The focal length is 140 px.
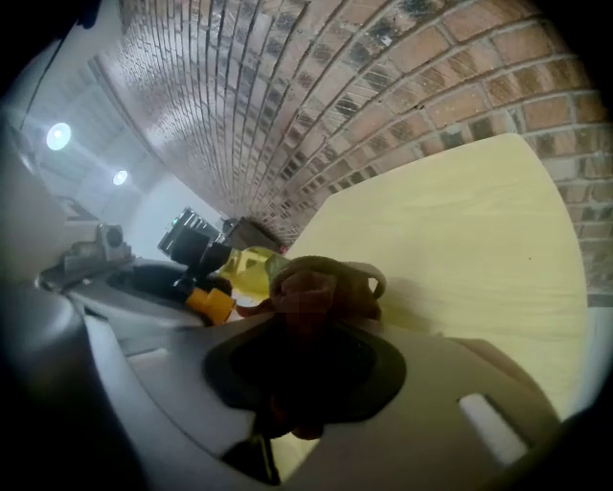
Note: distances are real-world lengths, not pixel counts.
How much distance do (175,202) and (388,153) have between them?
18.110 ft

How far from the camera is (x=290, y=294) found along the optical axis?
9.4 centimetres

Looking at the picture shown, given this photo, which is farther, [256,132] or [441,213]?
[256,132]

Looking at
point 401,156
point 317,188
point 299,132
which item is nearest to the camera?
point 401,156

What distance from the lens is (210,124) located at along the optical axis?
57.2 cm

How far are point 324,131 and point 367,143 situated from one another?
12.9 cm

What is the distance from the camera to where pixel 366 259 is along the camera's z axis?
219mm

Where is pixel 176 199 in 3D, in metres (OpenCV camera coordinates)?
(-4.124, -1.265, 3.571)

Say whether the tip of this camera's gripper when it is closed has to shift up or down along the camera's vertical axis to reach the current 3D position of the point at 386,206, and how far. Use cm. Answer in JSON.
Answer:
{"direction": "up", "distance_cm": 11.9}

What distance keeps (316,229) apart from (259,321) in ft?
1.302

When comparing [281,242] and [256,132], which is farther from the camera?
[281,242]

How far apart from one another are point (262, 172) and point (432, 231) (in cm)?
80.0

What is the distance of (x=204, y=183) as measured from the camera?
1958 millimetres

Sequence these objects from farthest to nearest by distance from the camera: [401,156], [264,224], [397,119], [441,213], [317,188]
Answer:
[264,224] → [317,188] → [401,156] → [397,119] → [441,213]

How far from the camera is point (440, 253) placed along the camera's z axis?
130 millimetres

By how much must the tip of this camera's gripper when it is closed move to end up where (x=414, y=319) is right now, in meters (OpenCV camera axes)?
(0.112, 0.026, 0.006)

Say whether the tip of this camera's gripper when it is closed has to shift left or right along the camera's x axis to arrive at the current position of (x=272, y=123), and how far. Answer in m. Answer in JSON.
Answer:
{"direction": "left", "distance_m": 0.113}

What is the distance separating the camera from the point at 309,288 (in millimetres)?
97

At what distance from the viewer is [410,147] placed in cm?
25.9

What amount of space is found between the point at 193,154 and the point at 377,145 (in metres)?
1.659

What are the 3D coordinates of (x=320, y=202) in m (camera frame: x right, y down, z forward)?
(0.065, -0.181, 0.689)

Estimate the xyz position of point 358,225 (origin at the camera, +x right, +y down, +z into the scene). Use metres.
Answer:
(0.110, -0.030, 0.296)

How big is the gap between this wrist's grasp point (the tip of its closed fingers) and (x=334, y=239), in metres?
0.249

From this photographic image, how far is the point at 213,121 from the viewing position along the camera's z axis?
1.766ft

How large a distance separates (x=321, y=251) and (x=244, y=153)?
0.696 metres

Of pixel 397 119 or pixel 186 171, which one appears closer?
pixel 397 119

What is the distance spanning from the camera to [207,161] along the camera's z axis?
1.067 m
